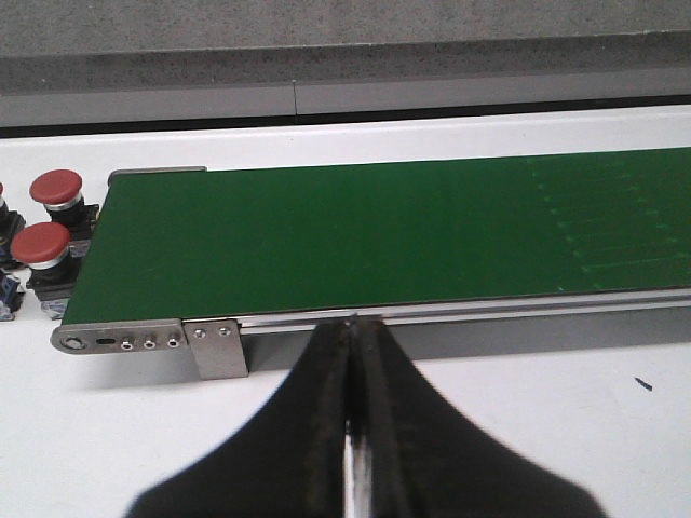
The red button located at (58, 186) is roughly 37 mm across.
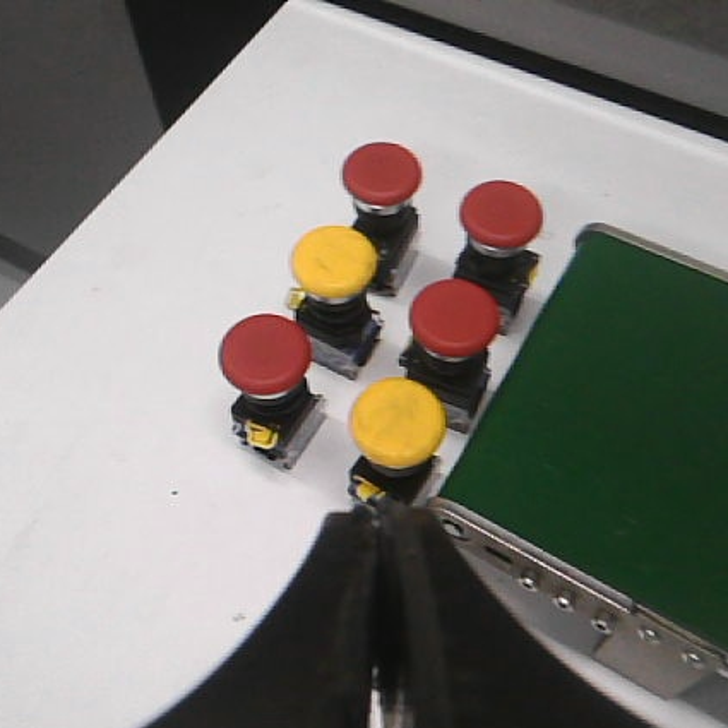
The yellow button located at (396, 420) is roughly 37 mm across.
